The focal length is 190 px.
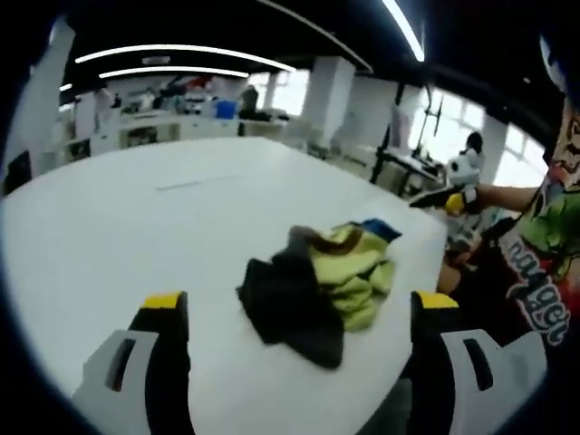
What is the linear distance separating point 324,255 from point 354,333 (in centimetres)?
11.1

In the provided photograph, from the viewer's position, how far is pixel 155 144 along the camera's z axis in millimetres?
743

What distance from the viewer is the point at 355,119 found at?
4269 mm

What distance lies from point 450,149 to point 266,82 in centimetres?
555.5

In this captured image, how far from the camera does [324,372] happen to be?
0.148 meters

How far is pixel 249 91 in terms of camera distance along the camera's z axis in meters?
3.976

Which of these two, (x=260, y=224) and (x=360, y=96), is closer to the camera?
(x=260, y=224)

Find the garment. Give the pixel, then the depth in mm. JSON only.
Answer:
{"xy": [319, 285], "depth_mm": 196}

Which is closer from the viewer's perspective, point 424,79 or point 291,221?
point 291,221

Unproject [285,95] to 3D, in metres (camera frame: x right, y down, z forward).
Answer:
(-0.366, -3.388, 4.809)

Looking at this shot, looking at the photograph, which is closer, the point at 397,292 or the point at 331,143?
the point at 397,292

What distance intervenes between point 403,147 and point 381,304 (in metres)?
0.964

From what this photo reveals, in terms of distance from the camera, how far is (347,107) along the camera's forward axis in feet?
14.138

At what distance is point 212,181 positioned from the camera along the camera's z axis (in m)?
0.483

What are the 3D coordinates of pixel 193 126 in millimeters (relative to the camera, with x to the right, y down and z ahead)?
(-1213, -1010, 1841)

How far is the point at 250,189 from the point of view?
0.485m

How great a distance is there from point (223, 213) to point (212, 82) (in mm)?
6505

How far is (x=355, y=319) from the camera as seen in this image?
19.7 centimetres
